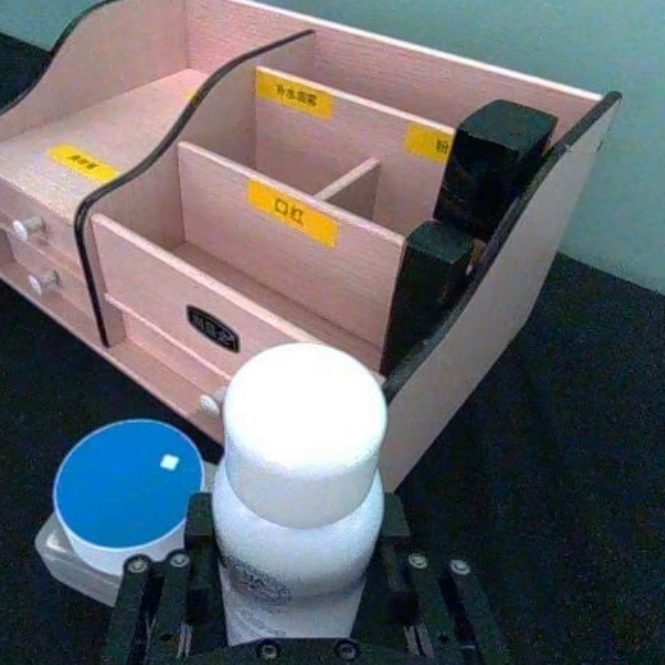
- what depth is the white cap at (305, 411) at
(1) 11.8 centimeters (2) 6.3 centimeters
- (1)
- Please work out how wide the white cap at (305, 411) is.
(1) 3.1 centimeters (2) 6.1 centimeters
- (1)
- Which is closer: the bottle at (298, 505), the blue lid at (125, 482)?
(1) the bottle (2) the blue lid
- (1)
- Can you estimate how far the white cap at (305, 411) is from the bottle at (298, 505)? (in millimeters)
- 20 millimeters
